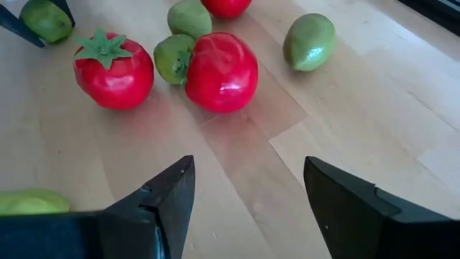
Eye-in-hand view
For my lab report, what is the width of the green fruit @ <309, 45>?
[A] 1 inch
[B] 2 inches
[B]
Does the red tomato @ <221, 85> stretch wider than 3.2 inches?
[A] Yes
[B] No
[B]
